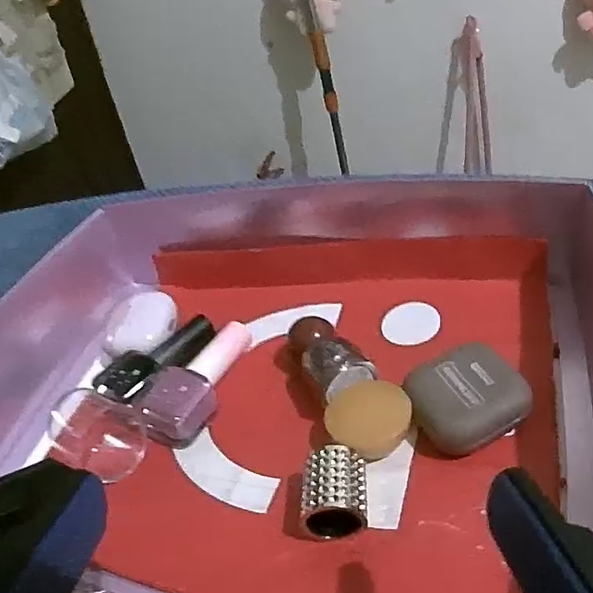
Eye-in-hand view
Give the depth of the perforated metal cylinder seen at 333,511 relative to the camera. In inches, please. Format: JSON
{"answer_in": 7.6}
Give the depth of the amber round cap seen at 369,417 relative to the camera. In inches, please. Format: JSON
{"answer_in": 8.4}
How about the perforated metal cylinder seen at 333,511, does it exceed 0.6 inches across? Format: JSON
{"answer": true}
